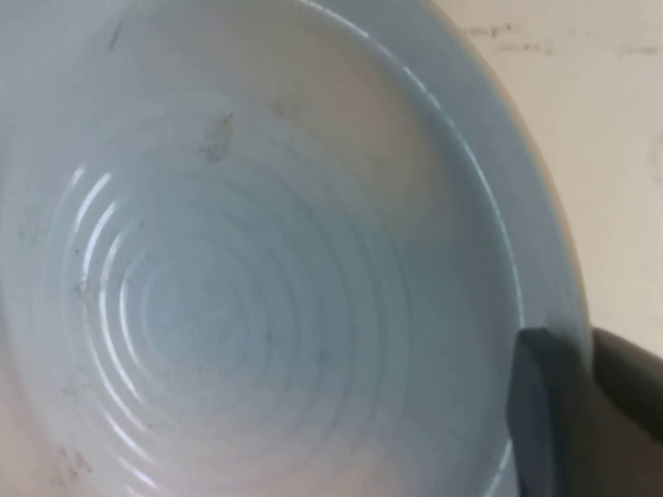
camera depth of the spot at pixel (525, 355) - 114mm
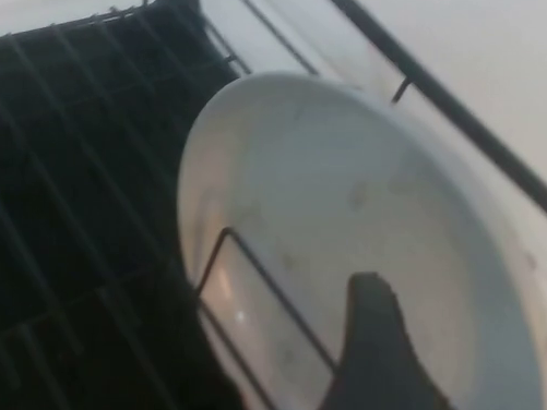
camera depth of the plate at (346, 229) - 242mm
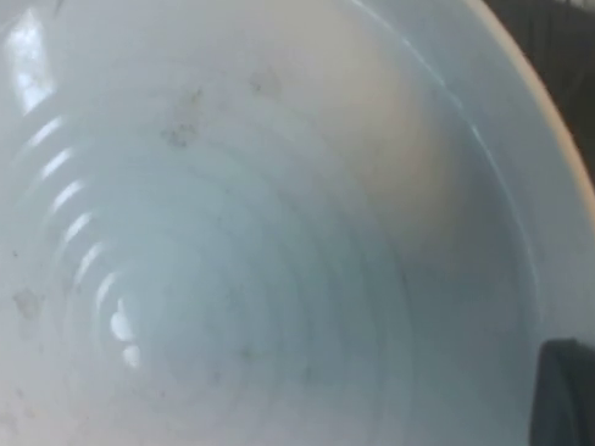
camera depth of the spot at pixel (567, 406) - 99mm
